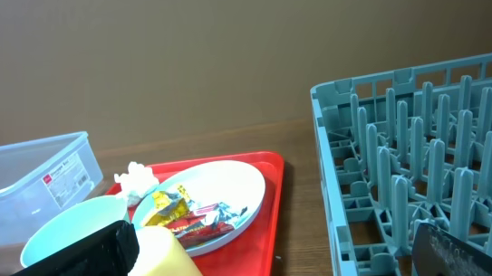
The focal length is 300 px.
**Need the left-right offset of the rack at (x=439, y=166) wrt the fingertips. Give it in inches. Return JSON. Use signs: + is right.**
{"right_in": 6.6}

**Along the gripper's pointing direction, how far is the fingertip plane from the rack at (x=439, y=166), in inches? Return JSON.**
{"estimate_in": 7.2}

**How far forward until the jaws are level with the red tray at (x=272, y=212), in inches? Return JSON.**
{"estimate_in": 8.8}

